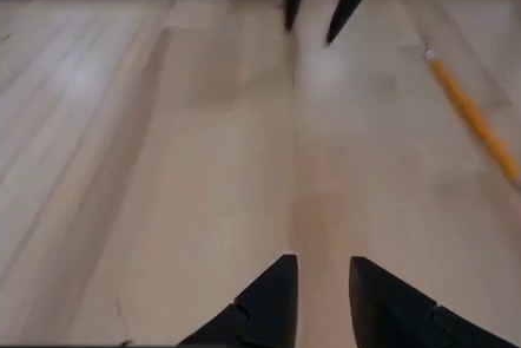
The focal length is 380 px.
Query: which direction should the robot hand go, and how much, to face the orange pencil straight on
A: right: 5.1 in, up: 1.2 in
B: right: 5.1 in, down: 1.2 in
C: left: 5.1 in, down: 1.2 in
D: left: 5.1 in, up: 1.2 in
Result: A
